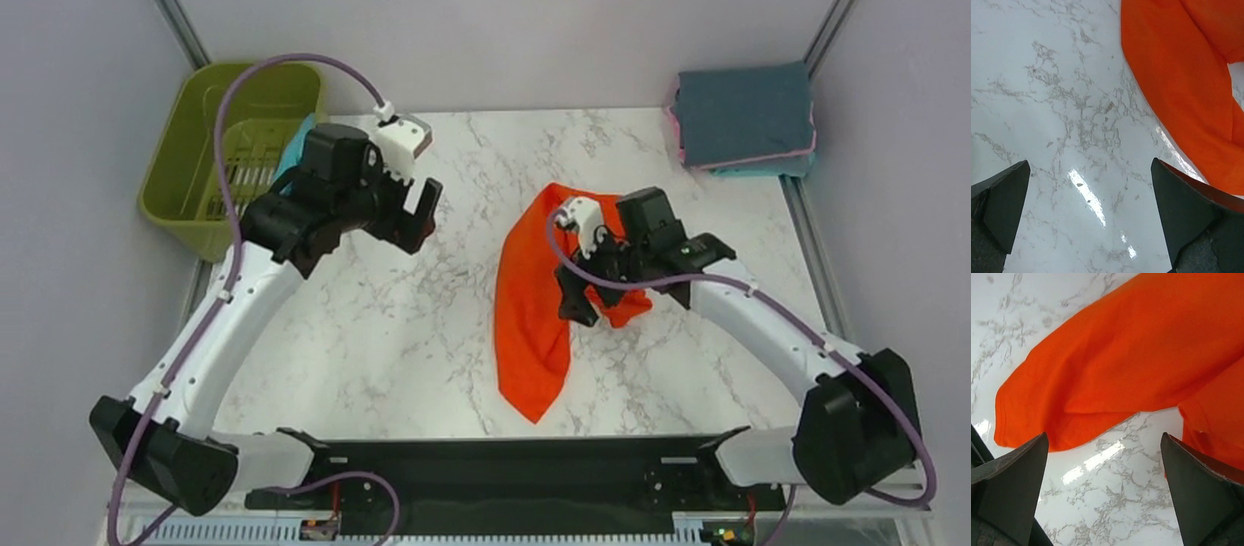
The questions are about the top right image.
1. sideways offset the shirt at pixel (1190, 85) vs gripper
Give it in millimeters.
165 right
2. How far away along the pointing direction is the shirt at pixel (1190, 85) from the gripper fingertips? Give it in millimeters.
216
